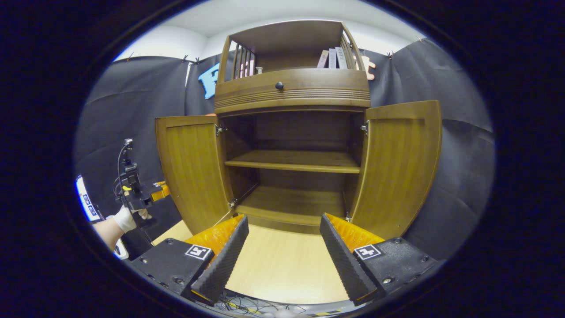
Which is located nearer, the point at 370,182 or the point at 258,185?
the point at 370,182

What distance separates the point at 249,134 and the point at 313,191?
0.546 m

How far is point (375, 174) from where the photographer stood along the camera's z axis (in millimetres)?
332

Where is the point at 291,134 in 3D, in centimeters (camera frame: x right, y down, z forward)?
(4.6, -18.2, 79.8)

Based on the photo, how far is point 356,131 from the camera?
0.497 metres

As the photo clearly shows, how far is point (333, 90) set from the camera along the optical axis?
36.2 cm

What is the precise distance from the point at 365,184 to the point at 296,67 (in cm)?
84.4

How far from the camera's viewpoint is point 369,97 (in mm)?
335

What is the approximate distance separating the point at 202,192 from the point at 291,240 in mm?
454

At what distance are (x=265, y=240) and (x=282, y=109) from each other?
2.053 ft

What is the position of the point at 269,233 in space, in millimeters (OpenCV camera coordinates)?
(-69, 395, 606)

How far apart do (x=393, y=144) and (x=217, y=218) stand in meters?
0.691

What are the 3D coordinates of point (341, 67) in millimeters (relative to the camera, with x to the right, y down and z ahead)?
(287, -532, 505)

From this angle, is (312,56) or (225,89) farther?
(312,56)

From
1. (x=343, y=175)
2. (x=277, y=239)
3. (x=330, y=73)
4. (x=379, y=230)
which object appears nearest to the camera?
(x=379, y=230)

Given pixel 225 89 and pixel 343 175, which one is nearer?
pixel 225 89

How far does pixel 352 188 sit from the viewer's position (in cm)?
52.4

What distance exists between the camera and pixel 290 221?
57.7 cm

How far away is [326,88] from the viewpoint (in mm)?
367

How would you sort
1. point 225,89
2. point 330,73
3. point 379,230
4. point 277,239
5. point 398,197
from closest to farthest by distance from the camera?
1. point 398,197
2. point 379,230
3. point 330,73
4. point 225,89
5. point 277,239

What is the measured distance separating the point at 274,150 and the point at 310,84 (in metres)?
0.467

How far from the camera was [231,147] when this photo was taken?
24.00 inches

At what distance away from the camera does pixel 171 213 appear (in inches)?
33.95
